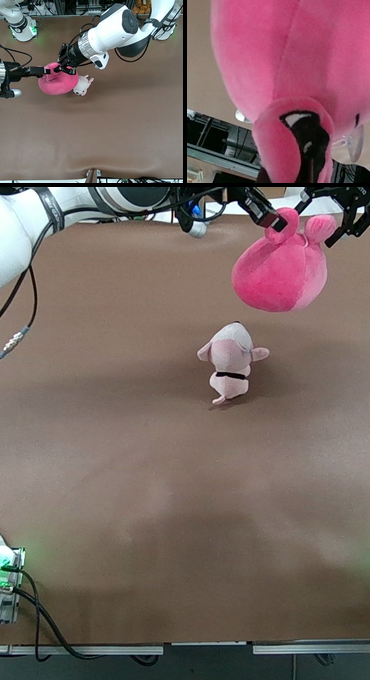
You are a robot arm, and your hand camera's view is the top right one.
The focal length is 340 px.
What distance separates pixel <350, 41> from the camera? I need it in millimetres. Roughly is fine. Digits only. 155
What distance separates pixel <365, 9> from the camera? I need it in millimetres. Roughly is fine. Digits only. 156
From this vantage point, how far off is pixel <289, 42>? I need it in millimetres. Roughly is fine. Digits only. 155
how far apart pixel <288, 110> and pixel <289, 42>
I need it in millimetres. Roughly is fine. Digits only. 33
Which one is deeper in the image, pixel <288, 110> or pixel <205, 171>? pixel <205, 171>
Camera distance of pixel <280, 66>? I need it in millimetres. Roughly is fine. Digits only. 156
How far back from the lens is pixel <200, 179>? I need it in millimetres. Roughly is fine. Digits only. 2005
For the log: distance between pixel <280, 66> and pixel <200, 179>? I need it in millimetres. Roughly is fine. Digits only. 1963
